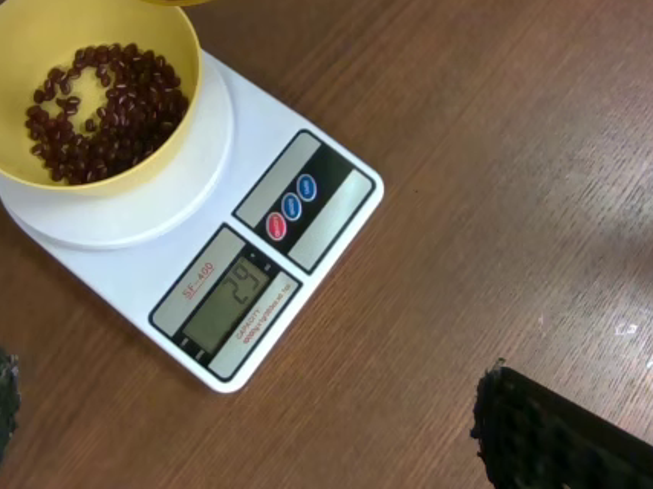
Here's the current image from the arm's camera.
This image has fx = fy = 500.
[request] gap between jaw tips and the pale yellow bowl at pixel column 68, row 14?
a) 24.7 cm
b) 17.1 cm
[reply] a
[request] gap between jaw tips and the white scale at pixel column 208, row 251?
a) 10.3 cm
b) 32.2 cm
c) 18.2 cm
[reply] c
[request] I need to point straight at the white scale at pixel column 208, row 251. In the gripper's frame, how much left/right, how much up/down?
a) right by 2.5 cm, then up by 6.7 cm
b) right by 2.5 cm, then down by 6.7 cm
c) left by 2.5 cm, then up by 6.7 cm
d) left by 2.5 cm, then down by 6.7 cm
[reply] d
